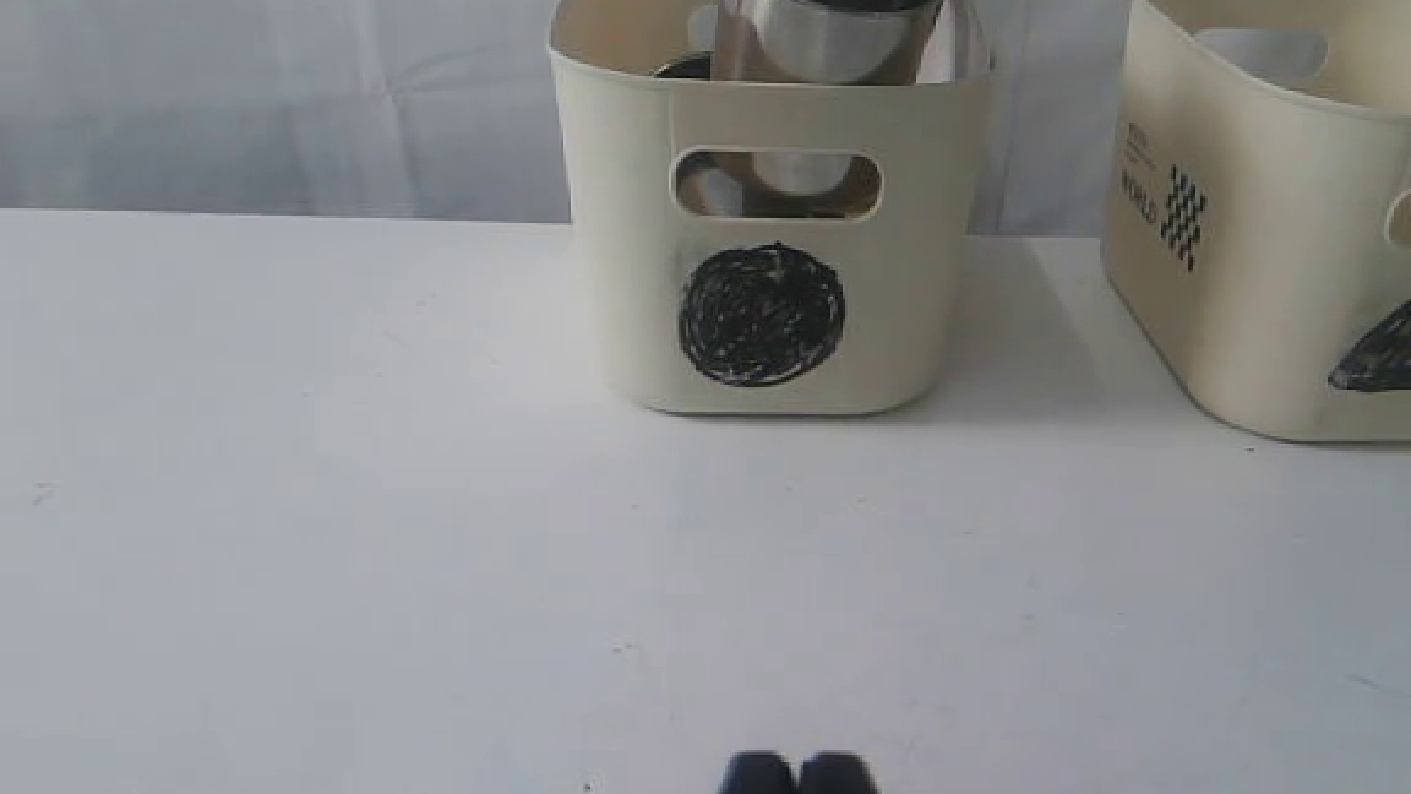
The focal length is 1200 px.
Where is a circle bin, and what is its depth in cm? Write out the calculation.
Location: (726, 310)
Edges: (571, 199), (971, 199)
Size in the image = 971 - 571 = 400 px
Actual size ≈ 15.5 cm
Depth = focal length · actual size / size in the image = 1200 · 15.5 / 400 = 46.5 cm
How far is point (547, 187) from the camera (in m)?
0.762
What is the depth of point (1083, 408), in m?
0.537
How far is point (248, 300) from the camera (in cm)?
59.9
